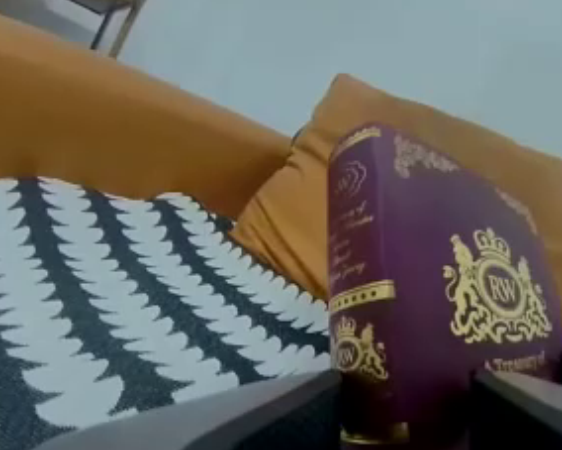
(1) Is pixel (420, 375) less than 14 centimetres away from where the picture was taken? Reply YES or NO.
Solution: YES
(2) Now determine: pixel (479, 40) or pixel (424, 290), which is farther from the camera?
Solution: Pixel (479, 40)
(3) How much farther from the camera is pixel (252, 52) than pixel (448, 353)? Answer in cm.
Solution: 89.2 centimetres
